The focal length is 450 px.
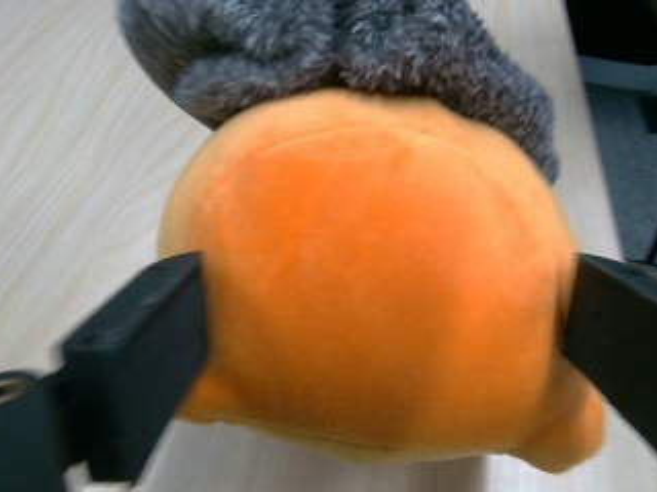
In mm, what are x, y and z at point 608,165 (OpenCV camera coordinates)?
(742, -214, 1142)

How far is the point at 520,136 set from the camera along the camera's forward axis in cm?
12.1

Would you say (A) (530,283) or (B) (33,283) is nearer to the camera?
(A) (530,283)

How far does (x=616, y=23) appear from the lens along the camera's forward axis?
1059mm

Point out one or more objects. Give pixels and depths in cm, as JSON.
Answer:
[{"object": "orange plush ball", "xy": [374, 277], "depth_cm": 8.7}]

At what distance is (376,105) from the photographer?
95 millimetres

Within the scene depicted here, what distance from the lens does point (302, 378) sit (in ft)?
0.296

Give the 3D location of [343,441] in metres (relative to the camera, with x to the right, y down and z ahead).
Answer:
(0.003, 0.041, 0.093)

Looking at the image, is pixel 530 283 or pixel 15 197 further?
pixel 15 197

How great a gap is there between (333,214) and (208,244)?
27 millimetres

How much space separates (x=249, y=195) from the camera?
93 millimetres

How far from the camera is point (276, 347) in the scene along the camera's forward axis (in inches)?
3.56

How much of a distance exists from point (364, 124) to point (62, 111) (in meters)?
0.291

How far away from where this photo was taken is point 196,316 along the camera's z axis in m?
0.088

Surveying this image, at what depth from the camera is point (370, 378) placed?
0.089 meters

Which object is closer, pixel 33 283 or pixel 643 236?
pixel 33 283

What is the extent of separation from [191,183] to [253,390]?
46 mm
